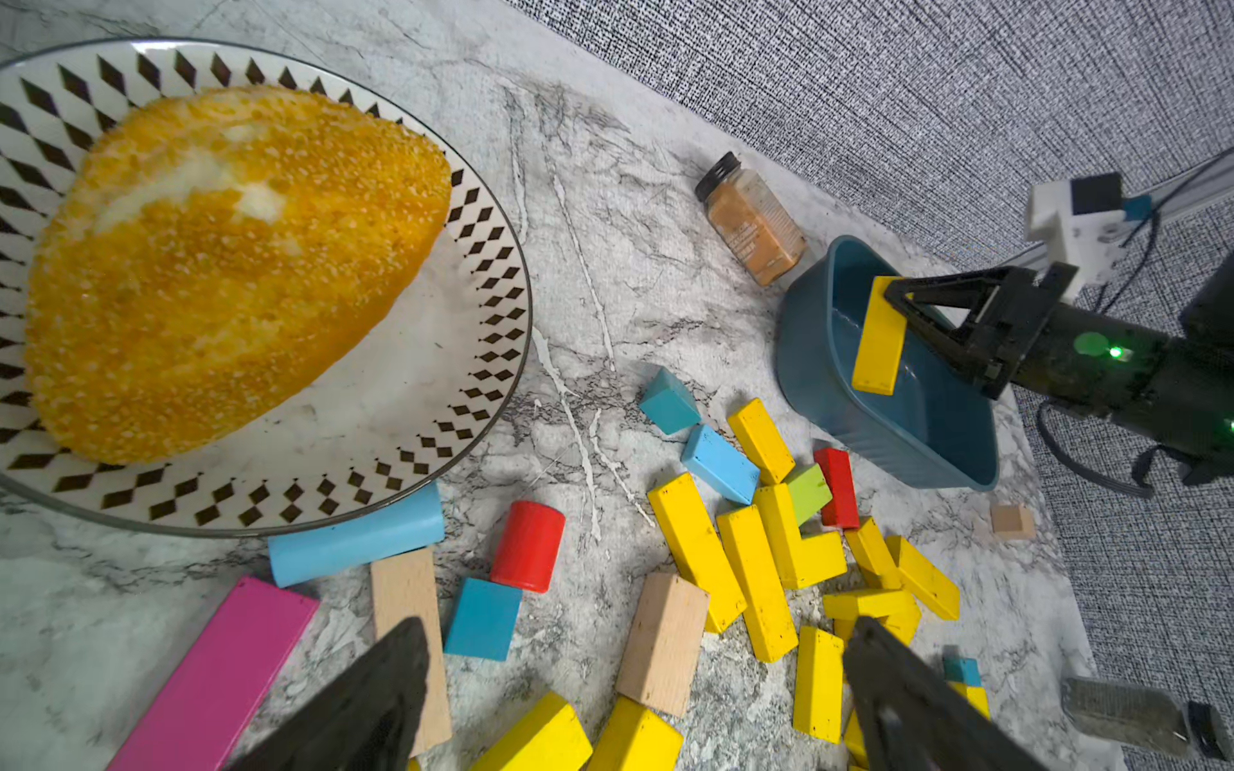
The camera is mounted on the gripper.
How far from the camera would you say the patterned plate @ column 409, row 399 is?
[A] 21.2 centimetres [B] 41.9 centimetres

A

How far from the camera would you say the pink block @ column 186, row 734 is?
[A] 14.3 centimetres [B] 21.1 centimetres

A

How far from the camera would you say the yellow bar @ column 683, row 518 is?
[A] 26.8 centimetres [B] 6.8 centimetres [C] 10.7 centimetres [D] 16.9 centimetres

A

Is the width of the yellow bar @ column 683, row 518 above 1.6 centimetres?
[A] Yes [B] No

A

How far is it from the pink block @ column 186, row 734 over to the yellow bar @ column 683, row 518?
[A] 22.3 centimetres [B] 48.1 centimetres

A

